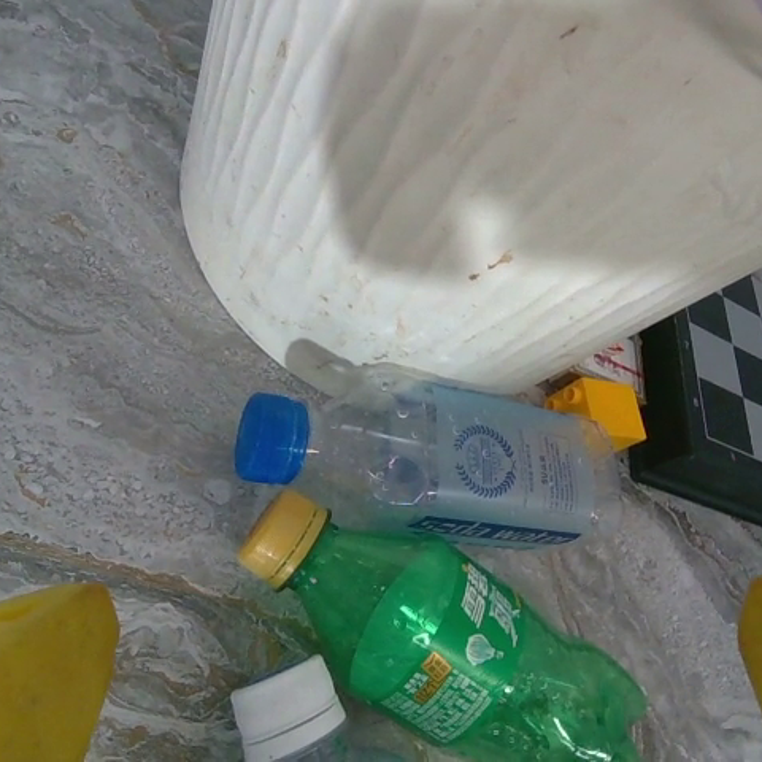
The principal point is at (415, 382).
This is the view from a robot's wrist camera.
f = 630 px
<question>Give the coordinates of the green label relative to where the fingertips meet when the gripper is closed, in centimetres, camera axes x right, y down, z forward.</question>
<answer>1.3, 6.0, 10.3</answer>
